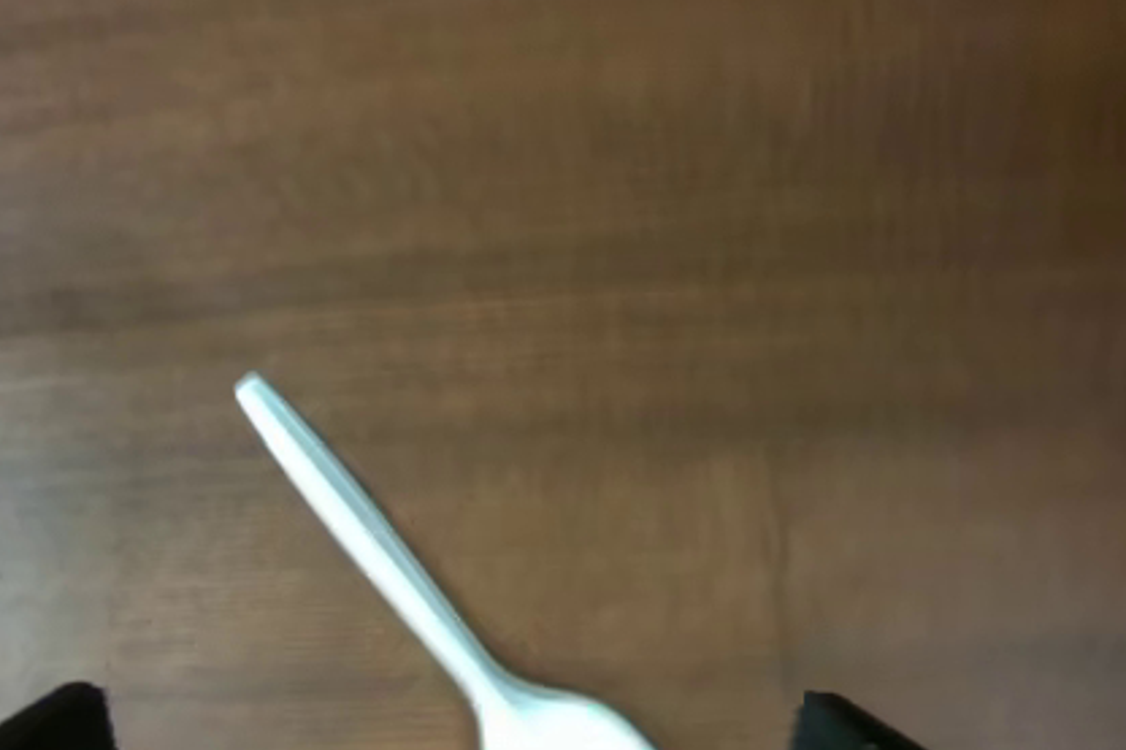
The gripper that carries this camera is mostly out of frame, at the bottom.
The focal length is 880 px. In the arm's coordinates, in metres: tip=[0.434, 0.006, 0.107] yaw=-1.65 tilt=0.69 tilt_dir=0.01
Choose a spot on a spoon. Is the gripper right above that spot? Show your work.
Spoon: at (377, 545)
Going straight down, the gripper lands at: (487, 685)
Error right in the image ≈ -0.027 m
Error up in the image ≈ 0.033 m
Image right, in the arm's axes = (cos(yaw), sin(yaw)) = (cos(-1.65), sin(-1.65)) = (-0.079, -0.997)
Image up, in the arm's axes = (-sin(yaw), cos(yaw)) = (0.997, -0.079)
Move = error right * image right + error up * image up = -0.027 * (-0.079, -0.997) + 0.033 * (0.997, -0.079) = (0.035, 0.024) m
New position = tip + move = (0.434, 0.006) + (0.035, 0.024) = (0.469, 0.030) m
Length of the move = sqrt(0.035^2 + 0.024^2) = 0.042 m
Lined up (within 0.02 m)? 0.042 >= 0.02, so no
